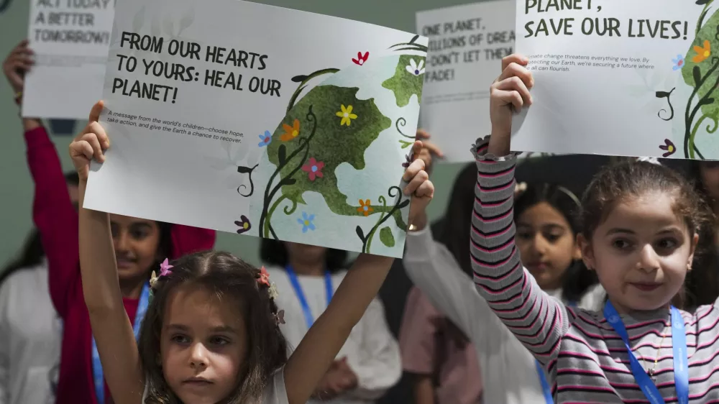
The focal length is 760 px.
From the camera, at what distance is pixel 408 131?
1578 mm

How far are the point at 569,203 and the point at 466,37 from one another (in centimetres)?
66

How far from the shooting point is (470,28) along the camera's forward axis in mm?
2523

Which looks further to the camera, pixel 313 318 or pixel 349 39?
pixel 313 318

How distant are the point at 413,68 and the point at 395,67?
0.04 metres

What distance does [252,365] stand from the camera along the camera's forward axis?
5.17 feet

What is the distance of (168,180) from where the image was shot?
154cm

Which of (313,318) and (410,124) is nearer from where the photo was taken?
(410,124)

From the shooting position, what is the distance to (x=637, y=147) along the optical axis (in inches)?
61.4

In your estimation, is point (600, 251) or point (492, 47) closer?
point (600, 251)

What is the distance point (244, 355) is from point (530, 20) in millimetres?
927

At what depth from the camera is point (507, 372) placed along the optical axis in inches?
93.4

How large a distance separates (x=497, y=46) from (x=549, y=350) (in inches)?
46.4

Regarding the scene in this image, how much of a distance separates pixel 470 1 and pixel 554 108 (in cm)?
196

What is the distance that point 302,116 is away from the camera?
5.15ft

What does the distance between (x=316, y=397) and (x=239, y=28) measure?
1429 millimetres

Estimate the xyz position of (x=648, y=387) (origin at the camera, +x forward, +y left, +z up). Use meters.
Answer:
(1.53, -0.59, -0.38)

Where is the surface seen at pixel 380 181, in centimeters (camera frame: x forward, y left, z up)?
(156, -4, 4)

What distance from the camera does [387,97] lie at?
1.57 metres

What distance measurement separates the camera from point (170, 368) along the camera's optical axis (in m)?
1.51

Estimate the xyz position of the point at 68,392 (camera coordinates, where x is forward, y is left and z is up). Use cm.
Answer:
(226, 87, -57)
